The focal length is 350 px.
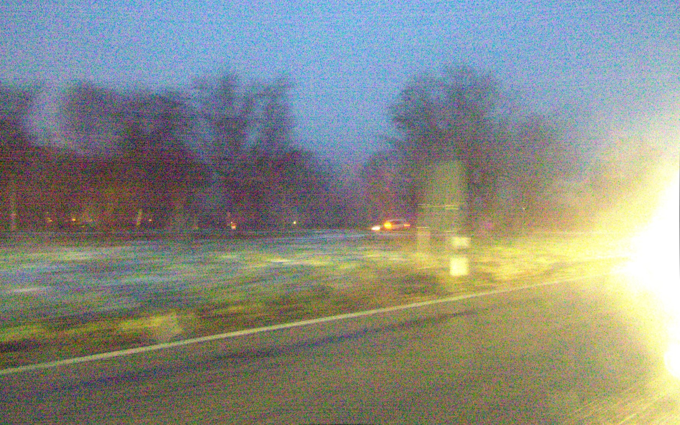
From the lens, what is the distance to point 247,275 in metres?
7.20

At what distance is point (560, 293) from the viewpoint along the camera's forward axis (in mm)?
6730

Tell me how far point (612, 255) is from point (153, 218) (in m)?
79.8

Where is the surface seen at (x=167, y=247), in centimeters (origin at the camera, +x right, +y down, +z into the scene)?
(-648, 113, 1292)

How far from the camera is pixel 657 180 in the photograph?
25.8m

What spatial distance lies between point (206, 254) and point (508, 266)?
8.12 meters

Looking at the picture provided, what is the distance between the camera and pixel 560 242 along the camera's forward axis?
57.2 feet

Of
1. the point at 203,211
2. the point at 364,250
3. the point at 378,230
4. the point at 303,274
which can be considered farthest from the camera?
the point at 203,211

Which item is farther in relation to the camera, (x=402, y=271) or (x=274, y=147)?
(x=274, y=147)

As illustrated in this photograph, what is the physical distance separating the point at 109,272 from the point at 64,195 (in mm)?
35076

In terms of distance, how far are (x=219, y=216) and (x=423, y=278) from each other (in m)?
32.9

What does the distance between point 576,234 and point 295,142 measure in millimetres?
18777

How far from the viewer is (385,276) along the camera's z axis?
7463 mm

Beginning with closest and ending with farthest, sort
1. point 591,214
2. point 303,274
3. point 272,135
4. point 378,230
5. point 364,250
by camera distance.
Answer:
point 303,274 < point 364,250 < point 272,135 < point 378,230 < point 591,214

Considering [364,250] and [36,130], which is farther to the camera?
[36,130]

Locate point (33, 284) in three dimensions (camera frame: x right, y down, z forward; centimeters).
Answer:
(-530, 115, 599)

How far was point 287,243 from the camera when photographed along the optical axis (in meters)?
14.2

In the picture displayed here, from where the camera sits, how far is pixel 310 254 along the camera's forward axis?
10852 mm

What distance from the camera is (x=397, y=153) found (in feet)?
50.9

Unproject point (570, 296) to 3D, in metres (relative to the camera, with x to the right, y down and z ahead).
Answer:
(4.23, 1.46, 6.47)

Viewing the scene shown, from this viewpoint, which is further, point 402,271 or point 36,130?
point 36,130

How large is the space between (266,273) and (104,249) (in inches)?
282

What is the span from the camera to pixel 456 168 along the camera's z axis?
28.2 feet
